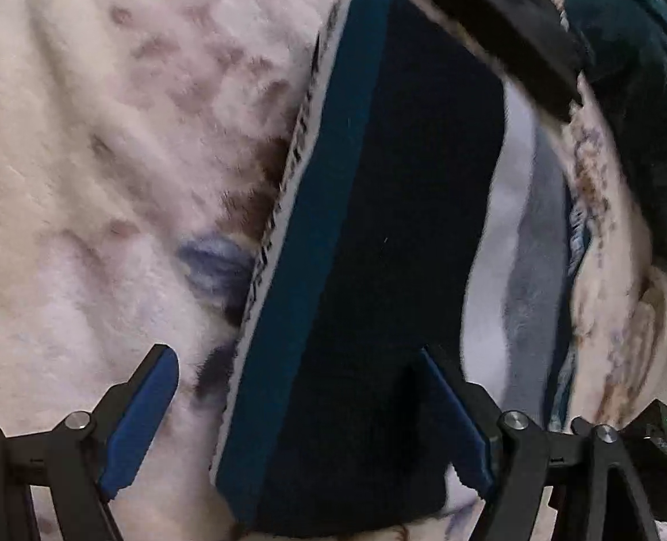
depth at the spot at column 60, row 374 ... 11.4 centimeters
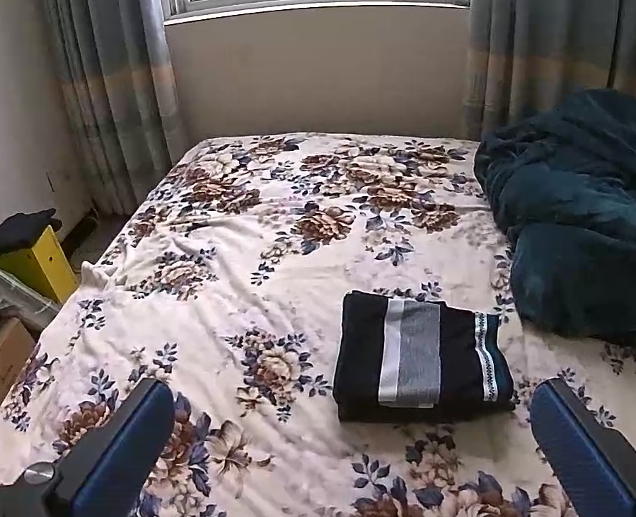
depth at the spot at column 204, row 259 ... 111.0 centimeters
